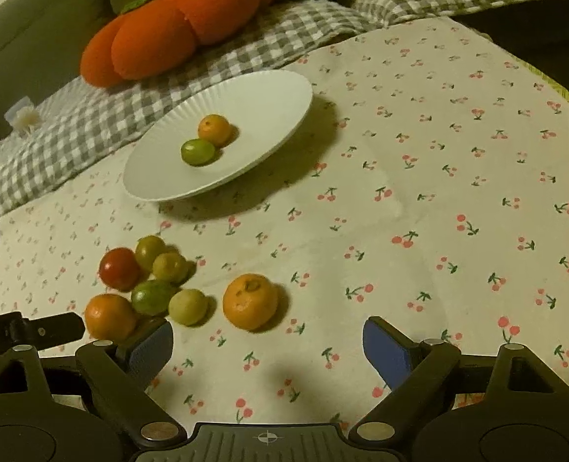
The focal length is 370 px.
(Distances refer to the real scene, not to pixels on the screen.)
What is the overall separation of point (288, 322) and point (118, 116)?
1.413ft

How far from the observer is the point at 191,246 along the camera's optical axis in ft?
0.996

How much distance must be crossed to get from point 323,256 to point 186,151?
201mm

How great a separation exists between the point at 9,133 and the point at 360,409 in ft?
4.214

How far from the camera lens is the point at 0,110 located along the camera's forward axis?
89.5cm

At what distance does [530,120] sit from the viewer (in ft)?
0.826

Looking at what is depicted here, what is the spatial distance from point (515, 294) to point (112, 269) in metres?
0.293

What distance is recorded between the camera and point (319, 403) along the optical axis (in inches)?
7.10

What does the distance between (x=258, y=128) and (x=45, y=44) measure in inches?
36.04

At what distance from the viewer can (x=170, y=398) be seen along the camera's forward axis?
20.9cm

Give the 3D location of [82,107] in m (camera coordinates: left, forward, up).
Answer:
(0.341, 0.535, 0.212)

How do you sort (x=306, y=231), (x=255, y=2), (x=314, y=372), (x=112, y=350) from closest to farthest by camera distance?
(x=112, y=350), (x=314, y=372), (x=306, y=231), (x=255, y=2)

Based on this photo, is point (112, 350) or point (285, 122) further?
point (285, 122)

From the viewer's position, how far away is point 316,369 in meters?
0.195

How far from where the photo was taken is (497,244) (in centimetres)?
20.1

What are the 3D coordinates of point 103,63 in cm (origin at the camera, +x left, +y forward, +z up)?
(26.8, 46.5, 25.3)

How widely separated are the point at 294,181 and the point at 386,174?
0.257 feet

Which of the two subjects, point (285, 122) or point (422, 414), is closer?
point (422, 414)

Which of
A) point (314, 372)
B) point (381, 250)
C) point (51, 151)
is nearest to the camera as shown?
point (314, 372)

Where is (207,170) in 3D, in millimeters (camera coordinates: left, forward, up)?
(78, 365, 61)

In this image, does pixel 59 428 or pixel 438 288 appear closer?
pixel 59 428

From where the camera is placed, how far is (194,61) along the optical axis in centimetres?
49.6

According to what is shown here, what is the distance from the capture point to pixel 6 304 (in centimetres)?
36.3
